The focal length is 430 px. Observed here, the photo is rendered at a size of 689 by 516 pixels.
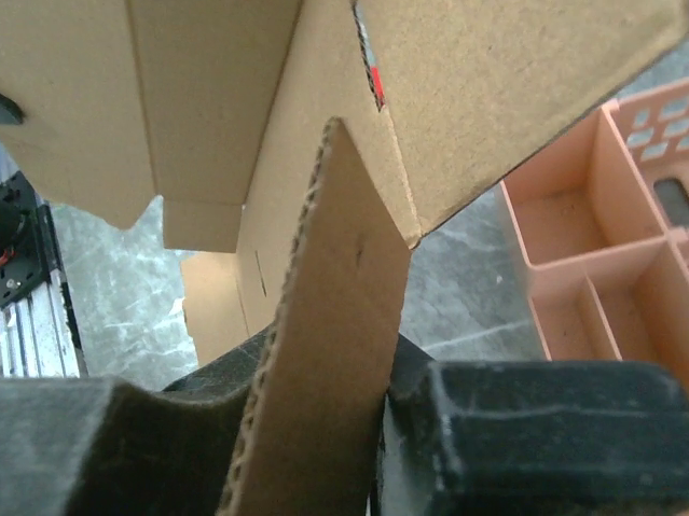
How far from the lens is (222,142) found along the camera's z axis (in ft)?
0.692

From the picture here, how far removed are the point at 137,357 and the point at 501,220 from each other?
1.113 feet

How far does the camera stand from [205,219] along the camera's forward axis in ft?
0.879

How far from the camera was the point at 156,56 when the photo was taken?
0.165m

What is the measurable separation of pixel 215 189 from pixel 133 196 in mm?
49

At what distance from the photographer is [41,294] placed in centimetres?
47.7

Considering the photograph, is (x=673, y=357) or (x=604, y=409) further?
(x=673, y=357)

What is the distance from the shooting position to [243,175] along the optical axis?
0.234 metres

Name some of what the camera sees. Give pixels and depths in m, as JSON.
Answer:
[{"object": "sheet", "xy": [215, 107], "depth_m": 0.190}]

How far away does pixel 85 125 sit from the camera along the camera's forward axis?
0.200 m

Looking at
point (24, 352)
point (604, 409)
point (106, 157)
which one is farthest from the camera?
point (24, 352)

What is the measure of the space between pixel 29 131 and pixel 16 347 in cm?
34.6

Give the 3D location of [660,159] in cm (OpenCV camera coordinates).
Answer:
(21.0, -6.5, 27.4)

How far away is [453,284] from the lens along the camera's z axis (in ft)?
1.014

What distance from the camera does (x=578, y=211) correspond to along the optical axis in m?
0.293

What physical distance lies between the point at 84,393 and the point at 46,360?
0.496m

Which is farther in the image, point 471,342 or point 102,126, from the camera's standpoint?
point 471,342

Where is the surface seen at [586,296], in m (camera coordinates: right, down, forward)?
(0.135, 0.022, 0.233)
